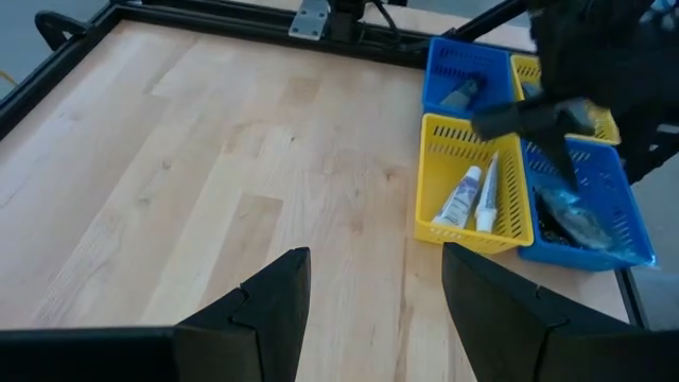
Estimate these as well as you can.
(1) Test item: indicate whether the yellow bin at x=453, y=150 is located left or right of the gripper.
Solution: right
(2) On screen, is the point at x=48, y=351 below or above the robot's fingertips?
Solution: below
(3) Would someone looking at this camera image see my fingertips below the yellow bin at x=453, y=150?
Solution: yes
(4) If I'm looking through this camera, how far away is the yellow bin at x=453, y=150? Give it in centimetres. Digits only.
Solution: 42.8
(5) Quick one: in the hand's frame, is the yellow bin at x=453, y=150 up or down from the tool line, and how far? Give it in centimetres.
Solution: 3.9 down
